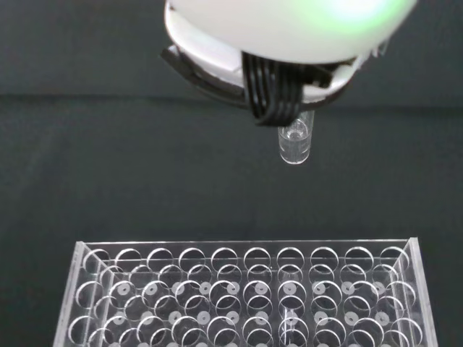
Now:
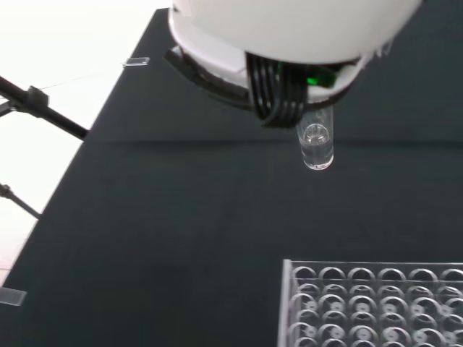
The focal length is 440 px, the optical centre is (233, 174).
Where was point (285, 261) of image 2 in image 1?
[77, 243]
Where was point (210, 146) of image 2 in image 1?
[32, 103]
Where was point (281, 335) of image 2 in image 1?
[56, 332]
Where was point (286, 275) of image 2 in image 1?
[75, 258]
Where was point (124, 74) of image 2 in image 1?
out of view
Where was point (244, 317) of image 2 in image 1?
[43, 305]
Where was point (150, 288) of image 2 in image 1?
out of view
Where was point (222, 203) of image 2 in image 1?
[37, 171]
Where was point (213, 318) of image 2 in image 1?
[7, 307]
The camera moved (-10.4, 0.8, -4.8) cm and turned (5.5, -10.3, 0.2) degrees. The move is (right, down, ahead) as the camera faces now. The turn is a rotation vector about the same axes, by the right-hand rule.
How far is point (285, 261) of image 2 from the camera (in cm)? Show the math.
Match in image 1: (77, 243)
Lens distortion: small
Without the rotation = (77, 243) rotated by (-5.5, 10.3, -0.2) degrees = (160, 283)
Disparity in x = 160 - 285 = -125 px
Pixels from centre = 160 - 233 = -73 px
Depth = (focal length * move right - pixels from centre * move ahead) / disparity = (440 * (-10.4) - (-73) * (-4.8)) / (-125) = (-4576 - 350.4) / (-125) = -4926.4 / (-125) = 39.4 cm
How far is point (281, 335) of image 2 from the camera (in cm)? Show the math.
Match in image 1: (56, 332)
Lens distortion: small
Without the rotation = (56, 332) rotated by (-5.5, 10.3, -0.2) degrees = (138, 372)
Disparity in x = 138 - 281 = -143 px
Pixels from centre = 138 - 233 = -95 px
Depth = (focal length * move right - pixels from centre * move ahead) / disparity = (440 * (-10.4) - (-95) * (-4.8)) / (-143) = (-4576 - 456) / (-143) = -5032 / (-143) = 35.2 cm
